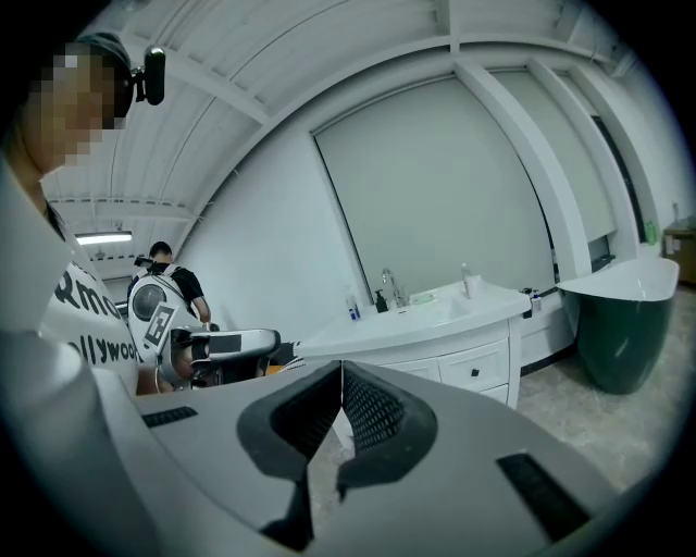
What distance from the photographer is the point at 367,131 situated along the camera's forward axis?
1133mm

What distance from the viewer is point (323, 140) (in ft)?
4.224

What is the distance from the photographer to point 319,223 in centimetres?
122.5

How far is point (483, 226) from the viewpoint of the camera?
0.940 metres

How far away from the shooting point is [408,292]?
1.207 metres

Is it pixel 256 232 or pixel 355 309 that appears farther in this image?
pixel 256 232

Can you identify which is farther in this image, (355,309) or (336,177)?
(336,177)

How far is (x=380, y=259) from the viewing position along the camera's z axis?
1.256 meters

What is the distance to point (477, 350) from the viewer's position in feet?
1.615

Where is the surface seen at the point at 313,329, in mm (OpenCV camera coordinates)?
(-277, 420, 1375)

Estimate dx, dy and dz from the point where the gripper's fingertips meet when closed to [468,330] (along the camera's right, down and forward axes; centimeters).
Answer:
(42.5, 11.7, 36.7)

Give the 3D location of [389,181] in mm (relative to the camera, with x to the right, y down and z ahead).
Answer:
(342, -772, 1142)

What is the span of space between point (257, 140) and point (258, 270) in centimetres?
135.6

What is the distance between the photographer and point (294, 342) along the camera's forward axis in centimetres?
147.3

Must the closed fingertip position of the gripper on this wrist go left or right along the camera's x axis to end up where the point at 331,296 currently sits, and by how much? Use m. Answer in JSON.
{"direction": "left", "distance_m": 0.106}

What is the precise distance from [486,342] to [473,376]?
160mm

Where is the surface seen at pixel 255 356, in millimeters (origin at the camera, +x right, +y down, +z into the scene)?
(-100, 83, 159)

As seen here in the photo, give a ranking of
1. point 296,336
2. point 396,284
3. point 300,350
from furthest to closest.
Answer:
point 296,336
point 396,284
point 300,350

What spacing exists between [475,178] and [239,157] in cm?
223.3

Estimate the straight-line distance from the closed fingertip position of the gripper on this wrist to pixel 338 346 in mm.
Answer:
610

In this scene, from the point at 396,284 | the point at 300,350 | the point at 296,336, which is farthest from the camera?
the point at 296,336

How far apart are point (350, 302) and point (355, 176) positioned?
1.027m

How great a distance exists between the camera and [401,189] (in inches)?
44.08

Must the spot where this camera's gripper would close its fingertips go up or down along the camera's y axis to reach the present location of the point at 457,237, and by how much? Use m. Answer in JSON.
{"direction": "up", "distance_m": 0.359}

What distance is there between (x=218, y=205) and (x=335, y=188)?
1.735 meters

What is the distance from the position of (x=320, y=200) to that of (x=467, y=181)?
1120 millimetres

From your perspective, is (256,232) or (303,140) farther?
(256,232)
